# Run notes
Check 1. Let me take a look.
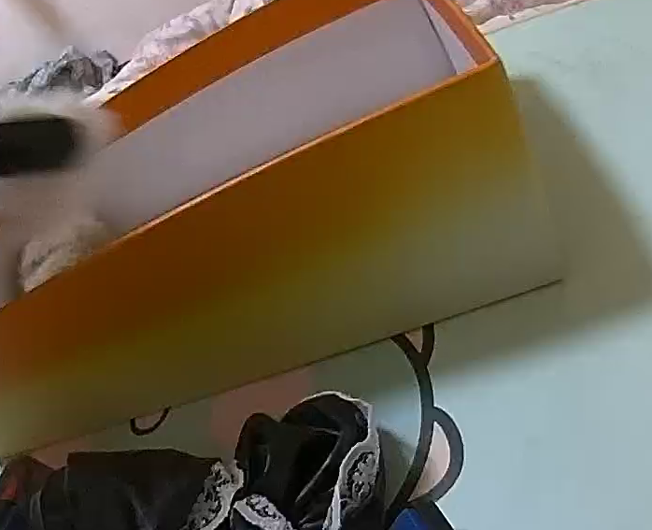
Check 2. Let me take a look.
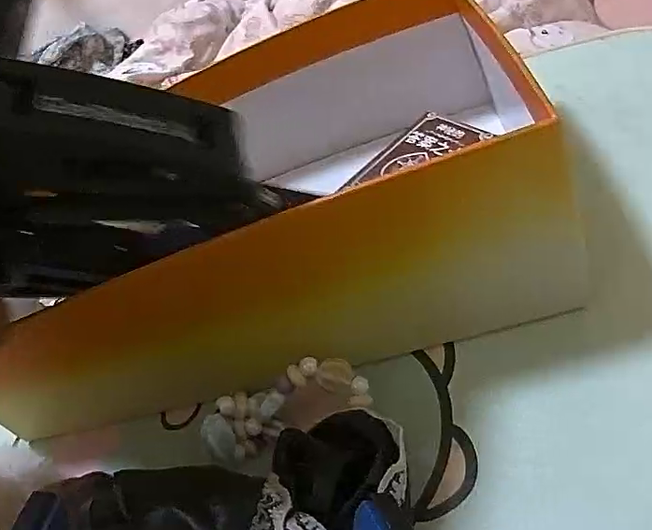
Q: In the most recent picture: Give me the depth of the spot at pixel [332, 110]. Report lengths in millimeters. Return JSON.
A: {"value_mm": 247}
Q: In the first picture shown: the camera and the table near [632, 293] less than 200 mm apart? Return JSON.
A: {"value": true}
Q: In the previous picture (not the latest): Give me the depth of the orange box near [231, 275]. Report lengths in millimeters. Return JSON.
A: {"value_mm": 144}
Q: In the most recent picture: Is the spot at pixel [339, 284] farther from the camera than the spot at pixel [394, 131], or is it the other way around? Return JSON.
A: {"value": "spot at pixel [394, 131]"}
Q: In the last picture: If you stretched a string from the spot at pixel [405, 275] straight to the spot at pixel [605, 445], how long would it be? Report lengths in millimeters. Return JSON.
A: {"value_mm": 69}
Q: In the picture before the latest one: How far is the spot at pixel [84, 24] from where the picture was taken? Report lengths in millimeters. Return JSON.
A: {"value_mm": 1378}
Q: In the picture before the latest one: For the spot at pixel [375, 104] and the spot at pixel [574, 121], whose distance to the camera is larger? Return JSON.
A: {"value": "spot at pixel [375, 104]"}
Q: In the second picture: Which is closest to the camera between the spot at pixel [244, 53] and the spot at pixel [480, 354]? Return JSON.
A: {"value": "spot at pixel [480, 354]"}
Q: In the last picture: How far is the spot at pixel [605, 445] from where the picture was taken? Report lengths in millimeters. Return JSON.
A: {"value_mm": 130}
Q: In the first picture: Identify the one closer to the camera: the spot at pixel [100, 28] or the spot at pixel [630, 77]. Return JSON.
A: {"value": "spot at pixel [630, 77]"}
